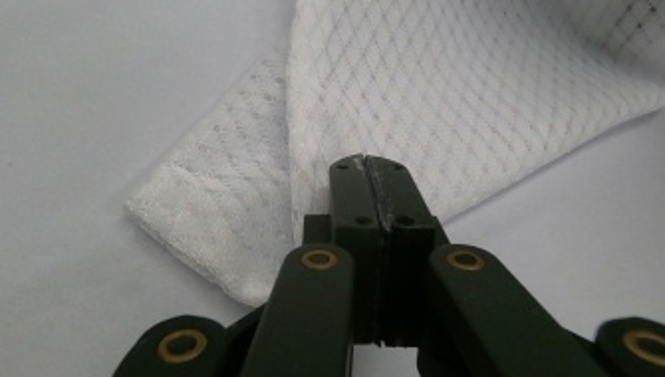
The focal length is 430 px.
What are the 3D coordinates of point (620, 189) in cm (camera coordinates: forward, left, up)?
(15.2, -10.0, 0.0)

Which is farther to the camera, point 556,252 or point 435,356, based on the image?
point 556,252

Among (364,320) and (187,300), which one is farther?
(187,300)

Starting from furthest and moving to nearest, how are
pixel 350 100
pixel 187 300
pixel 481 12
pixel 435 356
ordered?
pixel 481 12, pixel 350 100, pixel 187 300, pixel 435 356

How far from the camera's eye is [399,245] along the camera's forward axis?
0.068 meters

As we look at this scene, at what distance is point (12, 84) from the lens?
0.099m

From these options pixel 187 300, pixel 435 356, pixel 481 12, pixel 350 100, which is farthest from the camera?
pixel 481 12

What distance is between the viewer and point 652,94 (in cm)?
16.9

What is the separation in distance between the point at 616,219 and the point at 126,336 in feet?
0.495

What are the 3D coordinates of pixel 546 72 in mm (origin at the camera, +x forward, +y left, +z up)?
(157, -77, 42)

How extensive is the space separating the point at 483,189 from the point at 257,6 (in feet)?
0.280

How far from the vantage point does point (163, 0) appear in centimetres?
11.9

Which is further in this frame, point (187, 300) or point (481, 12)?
point (481, 12)

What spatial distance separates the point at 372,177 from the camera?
0.085 meters

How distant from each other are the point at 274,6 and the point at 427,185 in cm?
7.1

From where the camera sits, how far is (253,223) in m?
0.096

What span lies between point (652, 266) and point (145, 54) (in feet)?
0.554

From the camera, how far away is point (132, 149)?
102mm

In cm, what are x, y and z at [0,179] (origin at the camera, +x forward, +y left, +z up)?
(9.1, 7.2, 0.2)

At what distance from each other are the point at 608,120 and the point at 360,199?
124 mm

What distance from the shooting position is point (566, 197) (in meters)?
0.142

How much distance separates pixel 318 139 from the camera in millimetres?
108

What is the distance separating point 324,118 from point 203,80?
34 mm
